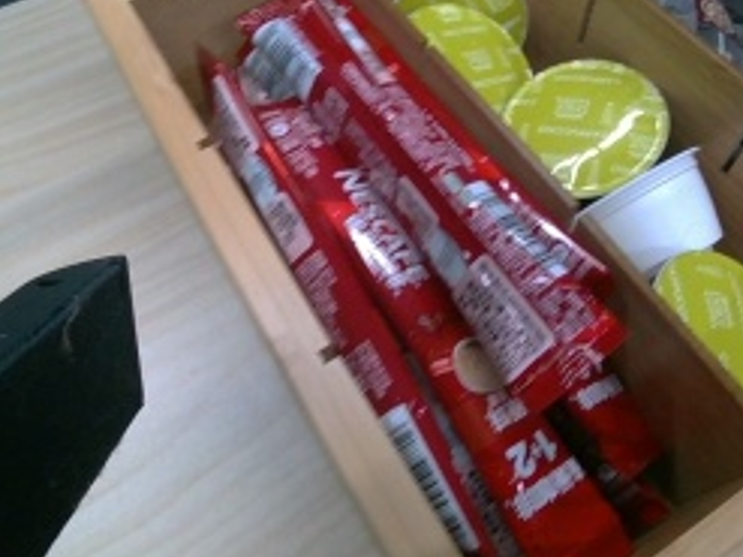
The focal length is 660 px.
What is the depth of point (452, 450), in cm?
14.7
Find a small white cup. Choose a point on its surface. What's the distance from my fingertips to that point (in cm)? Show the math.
Where the fingertips would meet: at (449, 290), depth ≈ 11.4 cm
Small white cup: at (657, 215), depth ≈ 18.6 cm
Ahead = object depth - fingertip depth = 18.6 - 11.4 = 7.2 cm
Right of the fingertips ≈ 6.5 cm
Down from the fingertips ≈ -1.7 cm
Straight-line distance = √(ahead² + right² + down²) = √(7.2² + 6.5² + (-1.7)²) = 9.8 cm
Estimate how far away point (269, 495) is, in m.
0.200
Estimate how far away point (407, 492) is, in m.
0.128
